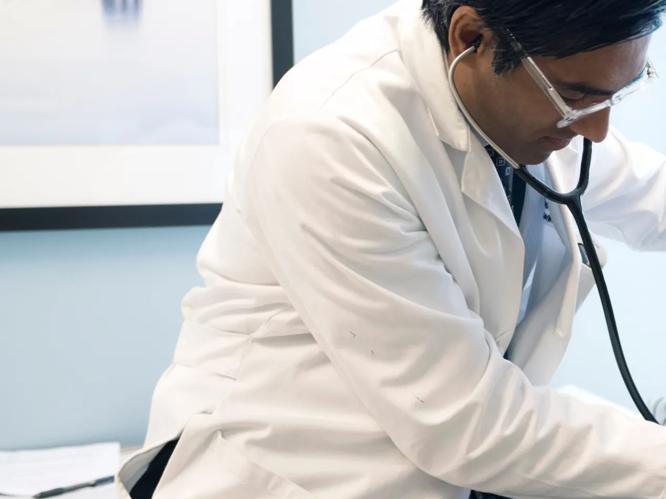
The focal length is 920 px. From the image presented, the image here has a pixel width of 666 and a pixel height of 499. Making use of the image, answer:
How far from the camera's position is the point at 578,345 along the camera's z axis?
2065 millimetres

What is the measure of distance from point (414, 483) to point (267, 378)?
0.20m

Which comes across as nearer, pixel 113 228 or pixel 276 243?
pixel 276 243

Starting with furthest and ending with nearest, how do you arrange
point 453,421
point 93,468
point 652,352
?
1. point 652,352
2. point 93,468
3. point 453,421

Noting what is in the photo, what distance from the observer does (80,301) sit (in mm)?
1815

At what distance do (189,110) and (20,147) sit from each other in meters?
0.32

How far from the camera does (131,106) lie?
1.78 metres

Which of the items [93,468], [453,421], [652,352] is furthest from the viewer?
[652,352]

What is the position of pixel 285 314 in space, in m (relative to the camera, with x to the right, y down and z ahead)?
(-0.05, 0.07, 1.05)

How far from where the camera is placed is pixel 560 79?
98 centimetres

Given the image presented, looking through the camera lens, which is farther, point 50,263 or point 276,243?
point 50,263

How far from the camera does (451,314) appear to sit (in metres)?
0.98

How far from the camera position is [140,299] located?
1.85 meters

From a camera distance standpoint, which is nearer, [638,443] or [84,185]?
[638,443]

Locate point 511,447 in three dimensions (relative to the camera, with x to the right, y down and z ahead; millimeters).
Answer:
(188, 207, 969)

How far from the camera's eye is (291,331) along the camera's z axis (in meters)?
1.05

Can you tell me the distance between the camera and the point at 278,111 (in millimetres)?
1012

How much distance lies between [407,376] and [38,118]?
1.06 metres

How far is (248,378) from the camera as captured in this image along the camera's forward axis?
107 centimetres

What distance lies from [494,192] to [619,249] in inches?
44.3

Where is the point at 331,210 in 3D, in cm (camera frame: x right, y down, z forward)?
(0, -4, 95)

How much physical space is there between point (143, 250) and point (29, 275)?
0.21 m

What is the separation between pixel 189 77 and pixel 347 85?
0.86 meters
